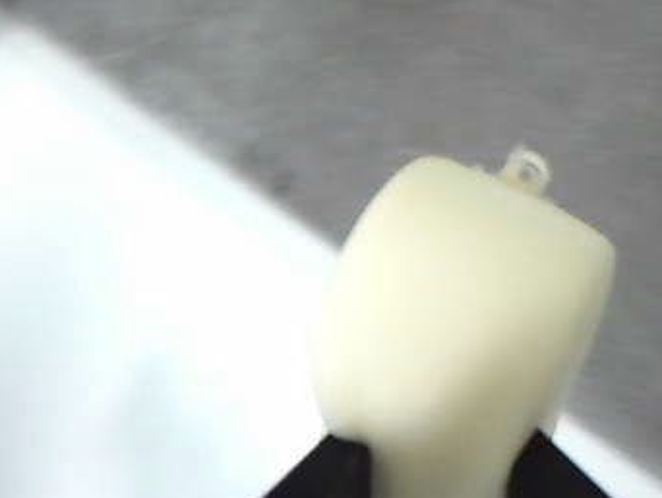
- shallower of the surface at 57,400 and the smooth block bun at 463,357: The smooth block bun at 463,357.
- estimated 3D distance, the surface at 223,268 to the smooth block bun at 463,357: 0.228 m.
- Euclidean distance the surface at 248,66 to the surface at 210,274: 0.076 m.
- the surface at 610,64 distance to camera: 0.255 m.
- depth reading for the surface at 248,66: 0.311 m.
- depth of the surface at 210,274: 0.326 m.
